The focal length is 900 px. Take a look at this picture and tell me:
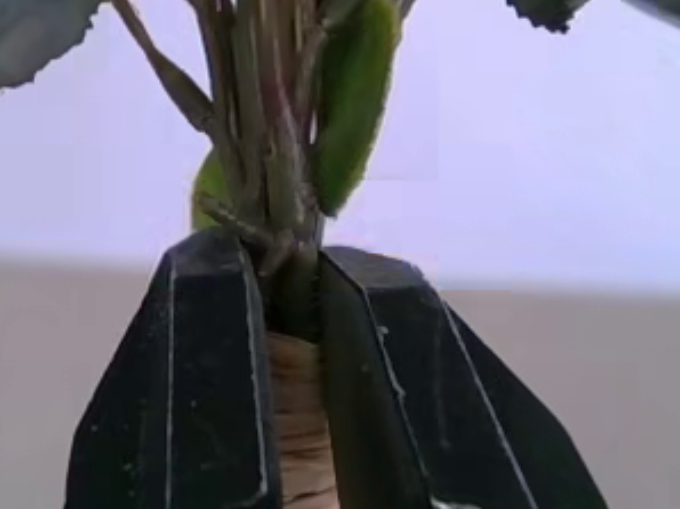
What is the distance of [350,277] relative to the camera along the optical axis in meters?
0.09

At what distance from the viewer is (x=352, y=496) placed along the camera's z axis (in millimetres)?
80

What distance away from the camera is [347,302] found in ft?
0.29

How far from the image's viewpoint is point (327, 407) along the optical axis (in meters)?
0.09

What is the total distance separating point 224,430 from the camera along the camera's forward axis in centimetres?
6.5

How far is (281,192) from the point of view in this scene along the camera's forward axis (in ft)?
0.33

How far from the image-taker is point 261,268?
10.1 cm

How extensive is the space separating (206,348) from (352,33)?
4.8 cm

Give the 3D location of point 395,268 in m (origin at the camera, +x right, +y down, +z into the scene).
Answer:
(0.005, 0.001, 0.094)

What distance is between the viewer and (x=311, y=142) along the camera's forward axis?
0.341 feet

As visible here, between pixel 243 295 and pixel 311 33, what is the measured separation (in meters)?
0.04

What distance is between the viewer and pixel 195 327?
0.07 m

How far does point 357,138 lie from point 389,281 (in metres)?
0.02

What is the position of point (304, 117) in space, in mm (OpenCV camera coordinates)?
(-4, -16, 102)

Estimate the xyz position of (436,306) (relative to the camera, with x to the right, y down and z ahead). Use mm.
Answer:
(9, 5, 86)
